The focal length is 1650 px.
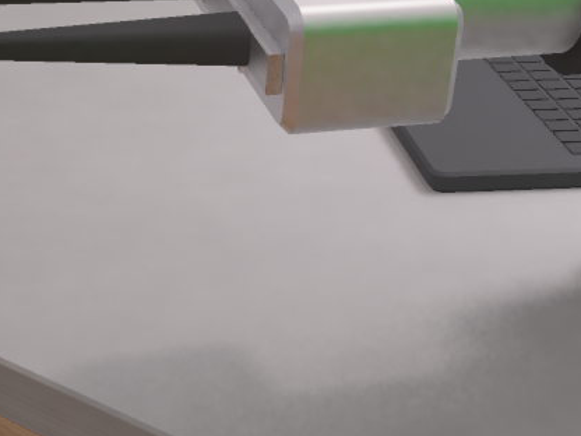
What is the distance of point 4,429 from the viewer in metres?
1.94

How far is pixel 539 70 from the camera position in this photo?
1.07 meters

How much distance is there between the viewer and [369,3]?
56.9cm

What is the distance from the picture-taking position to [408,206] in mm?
880

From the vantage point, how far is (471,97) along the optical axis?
1.02 m

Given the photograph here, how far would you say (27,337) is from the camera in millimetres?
724

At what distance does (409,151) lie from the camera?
94.4 centimetres

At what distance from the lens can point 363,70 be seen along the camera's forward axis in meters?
0.57
